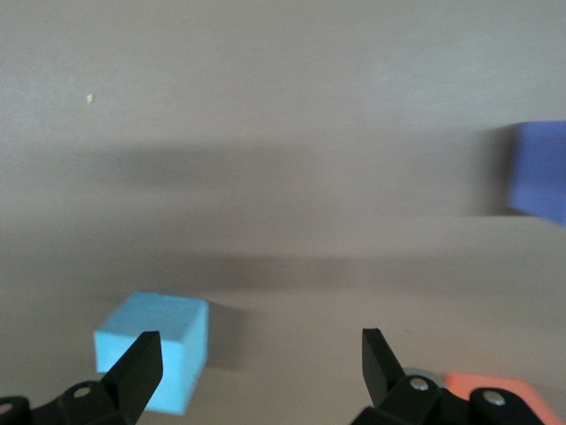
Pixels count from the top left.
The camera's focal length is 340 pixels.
In image coordinates where y increases downward, which object has the bigger y value: the blue block @ (537, 188) or the orange block @ (461, 384)?
Answer:
the orange block
In the unaltered camera image, is the orange block @ (461, 384) to the left or right of the gripper?
Answer:
right
